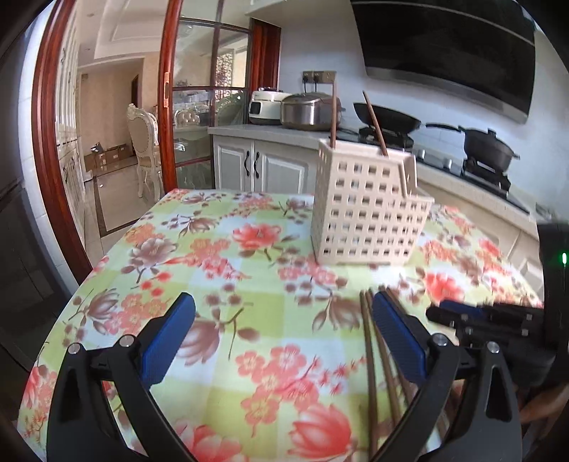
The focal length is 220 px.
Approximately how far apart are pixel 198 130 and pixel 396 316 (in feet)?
4.948

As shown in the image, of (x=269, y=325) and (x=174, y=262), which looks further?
(x=174, y=262)

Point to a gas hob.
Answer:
[485,177]

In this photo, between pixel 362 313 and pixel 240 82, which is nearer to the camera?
pixel 362 313

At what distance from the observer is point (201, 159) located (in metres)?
1.376

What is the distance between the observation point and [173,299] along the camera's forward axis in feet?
0.711

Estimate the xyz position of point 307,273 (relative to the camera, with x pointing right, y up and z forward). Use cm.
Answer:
(2.9, -5.0, 27.1)

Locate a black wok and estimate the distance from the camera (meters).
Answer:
[387,117], 0.693 meters

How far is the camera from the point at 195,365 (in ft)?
0.511

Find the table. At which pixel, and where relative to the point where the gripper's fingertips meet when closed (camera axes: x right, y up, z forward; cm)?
(248, 248), offset (-4.9, 1.4, 17.6)

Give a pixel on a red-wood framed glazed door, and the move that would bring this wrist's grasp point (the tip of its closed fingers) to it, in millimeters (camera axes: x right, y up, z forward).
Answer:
(199, 106), offset (-547, 866, 1051)

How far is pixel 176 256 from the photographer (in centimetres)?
28.1

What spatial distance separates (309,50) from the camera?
110.1 cm

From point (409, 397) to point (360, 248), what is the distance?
18.9 cm

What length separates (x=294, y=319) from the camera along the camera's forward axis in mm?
210

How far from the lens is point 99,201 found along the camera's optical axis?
2136 millimetres

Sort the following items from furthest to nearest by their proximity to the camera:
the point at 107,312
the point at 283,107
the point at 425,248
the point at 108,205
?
1. the point at 108,205
2. the point at 283,107
3. the point at 425,248
4. the point at 107,312

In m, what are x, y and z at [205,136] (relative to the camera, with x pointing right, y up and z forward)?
(-0.530, 0.663, 1.322)

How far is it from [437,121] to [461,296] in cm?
105.3

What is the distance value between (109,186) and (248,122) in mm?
2760

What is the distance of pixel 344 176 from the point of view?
217mm

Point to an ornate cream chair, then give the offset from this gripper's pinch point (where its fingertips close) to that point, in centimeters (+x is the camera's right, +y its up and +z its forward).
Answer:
(142, 141), offset (-147.3, 99.1, 165.9)

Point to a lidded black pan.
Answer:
(489,149)
